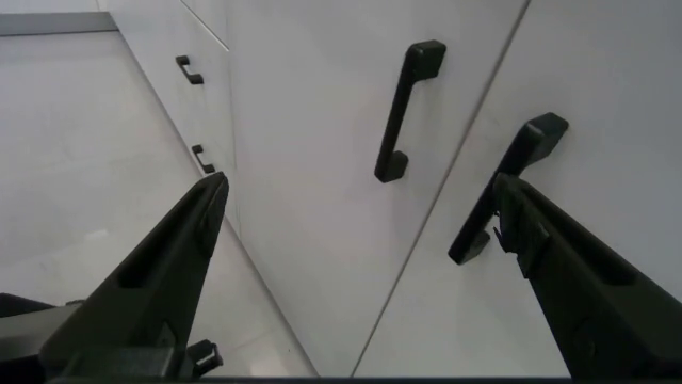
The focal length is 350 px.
### Which one is closer to the lens, the spot at (376, 62) or the spot at (132, 317), in this image?
spot at (132, 317)

### Find how much deeper the spot at (320, 189) is than the spot at (453, 185) in this image. (in centimeters) Just the number.
17.6

### What distance separates the spot at (135, 185) from the camera? (in centimeters) Just the number.
96.7

### So how far away from us is the spot at (19, 171) in this picture? (in centimeters) Just the number.
96.4

